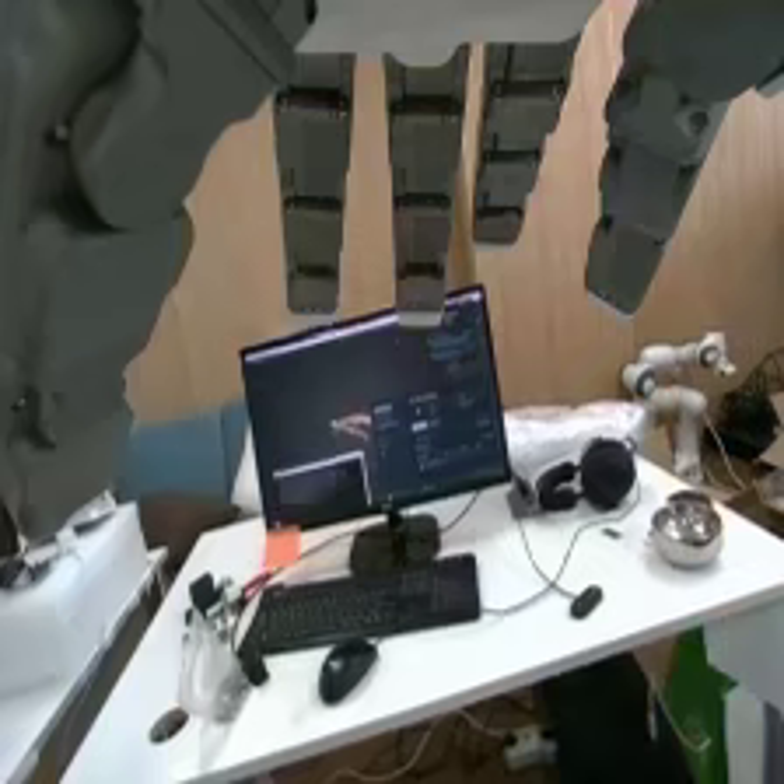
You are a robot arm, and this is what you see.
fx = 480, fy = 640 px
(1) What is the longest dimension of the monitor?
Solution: 53.4 cm.
